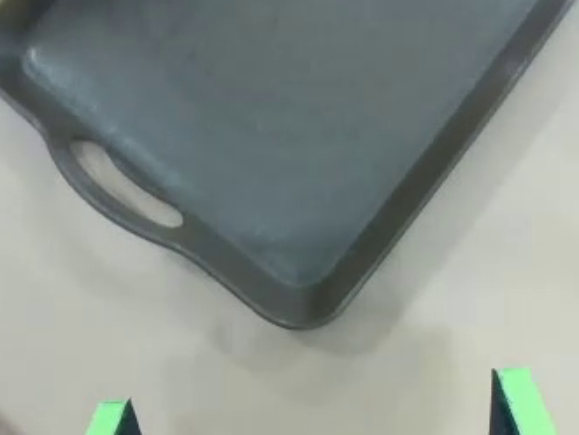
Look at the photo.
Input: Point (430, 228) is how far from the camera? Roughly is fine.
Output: 37 centimeters
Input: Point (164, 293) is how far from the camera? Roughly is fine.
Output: 37 centimeters
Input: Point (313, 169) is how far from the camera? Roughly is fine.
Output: 37 centimeters
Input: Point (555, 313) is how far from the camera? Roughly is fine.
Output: 36 centimeters
